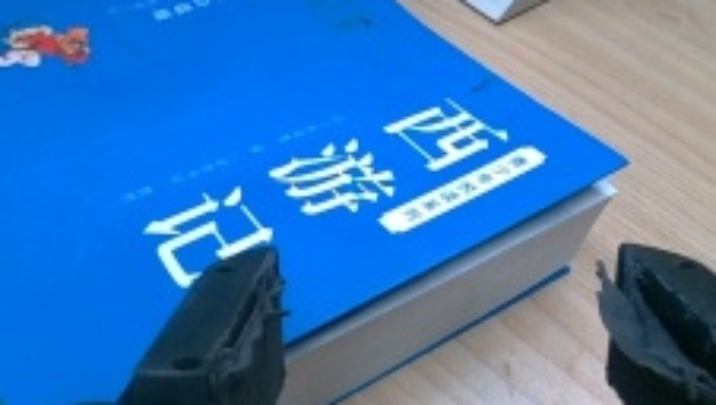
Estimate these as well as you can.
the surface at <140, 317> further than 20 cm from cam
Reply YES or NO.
NO

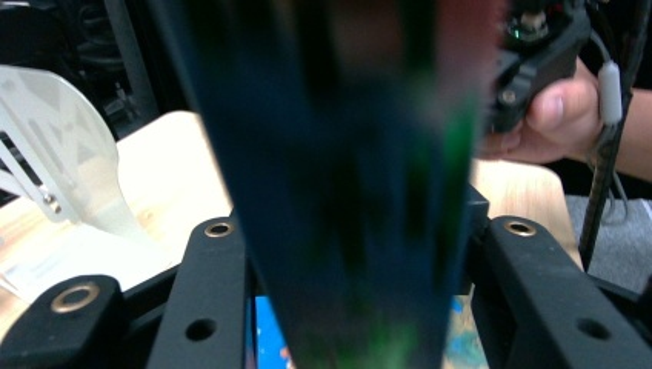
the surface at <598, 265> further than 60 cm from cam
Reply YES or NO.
YES

